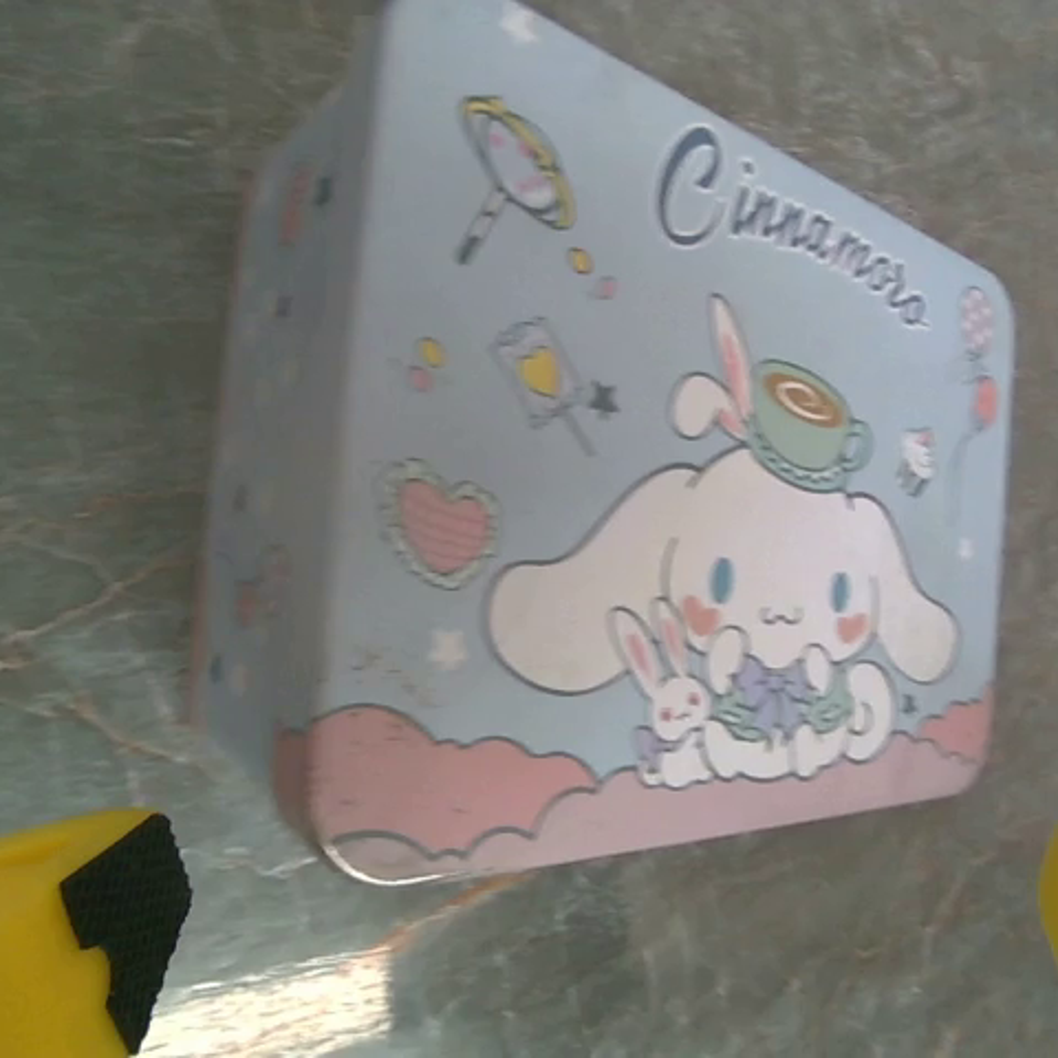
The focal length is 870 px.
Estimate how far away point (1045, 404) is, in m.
0.395
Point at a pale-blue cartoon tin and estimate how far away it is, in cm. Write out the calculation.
Pixel: (609, 441)
Endpoints: (583, 859), (636, 71)
Size in the image = √((636 − 583)² + (859 − 71)²) = 790 px
Real size ≈ 12.7 cm
Distance = focal length × real size / size in the image = 870 × 12.7 / 790 = 14.0 cm
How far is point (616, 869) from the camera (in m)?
0.238
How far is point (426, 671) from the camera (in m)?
0.119
